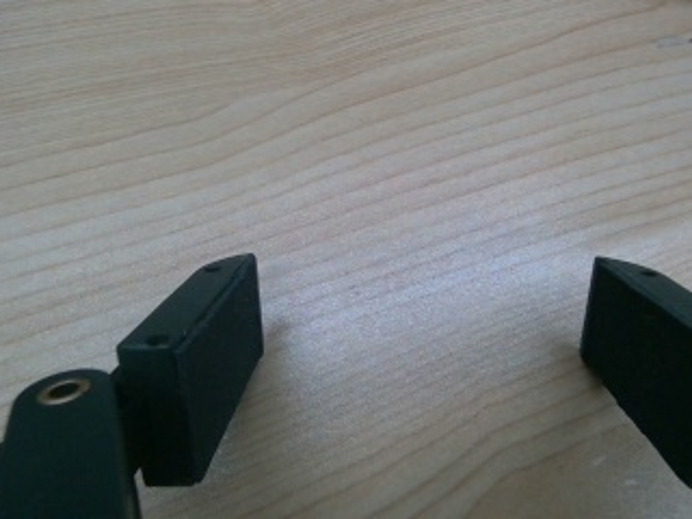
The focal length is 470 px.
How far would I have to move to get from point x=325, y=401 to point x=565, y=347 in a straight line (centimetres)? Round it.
Around 5 centimetres.

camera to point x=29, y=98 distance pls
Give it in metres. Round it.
Around 0.15 metres.

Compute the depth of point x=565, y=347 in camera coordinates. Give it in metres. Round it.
Around 0.10 metres.

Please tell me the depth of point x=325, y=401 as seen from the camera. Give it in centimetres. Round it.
Around 10 centimetres.

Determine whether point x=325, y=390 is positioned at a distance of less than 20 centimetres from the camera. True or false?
True.

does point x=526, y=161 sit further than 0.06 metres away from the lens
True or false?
True.

